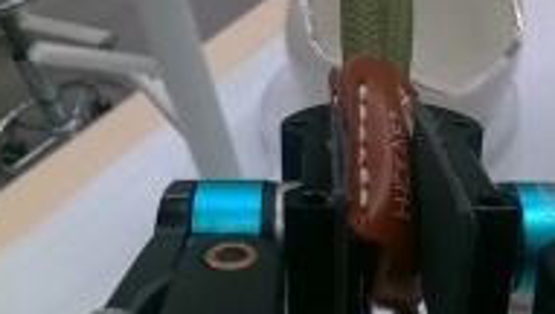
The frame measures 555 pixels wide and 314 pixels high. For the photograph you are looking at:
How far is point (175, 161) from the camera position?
42.2cm

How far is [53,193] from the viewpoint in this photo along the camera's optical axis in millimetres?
423

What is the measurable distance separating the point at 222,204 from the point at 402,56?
5.6 centimetres

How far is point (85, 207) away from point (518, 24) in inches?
11.09

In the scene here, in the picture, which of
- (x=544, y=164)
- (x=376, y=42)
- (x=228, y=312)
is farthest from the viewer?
(x=544, y=164)

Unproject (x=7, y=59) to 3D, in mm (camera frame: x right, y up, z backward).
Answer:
(-748, 271, -1806)

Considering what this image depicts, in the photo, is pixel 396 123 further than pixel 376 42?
No

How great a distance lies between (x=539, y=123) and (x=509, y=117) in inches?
0.91

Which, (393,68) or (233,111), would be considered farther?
(233,111)

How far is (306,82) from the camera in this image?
0.355 metres

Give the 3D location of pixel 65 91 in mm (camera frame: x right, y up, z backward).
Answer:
(-484, 151, -1486)

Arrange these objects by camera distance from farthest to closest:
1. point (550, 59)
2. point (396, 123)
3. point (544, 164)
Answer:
point (550, 59) > point (544, 164) > point (396, 123)

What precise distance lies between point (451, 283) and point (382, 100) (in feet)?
0.120

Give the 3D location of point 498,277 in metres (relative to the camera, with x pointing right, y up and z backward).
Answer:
(0.027, -0.015, -0.077)

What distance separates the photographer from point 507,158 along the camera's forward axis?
1.217 ft

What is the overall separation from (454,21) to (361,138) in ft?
1.027

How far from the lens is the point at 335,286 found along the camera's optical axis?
8.2 cm

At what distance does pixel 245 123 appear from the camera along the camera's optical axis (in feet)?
1.433

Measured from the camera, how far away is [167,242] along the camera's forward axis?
0.086 meters

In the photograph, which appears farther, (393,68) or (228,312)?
(393,68)

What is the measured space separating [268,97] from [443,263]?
14.30 inches

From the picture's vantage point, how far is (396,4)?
13.2 centimetres

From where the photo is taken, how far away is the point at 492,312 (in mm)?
78
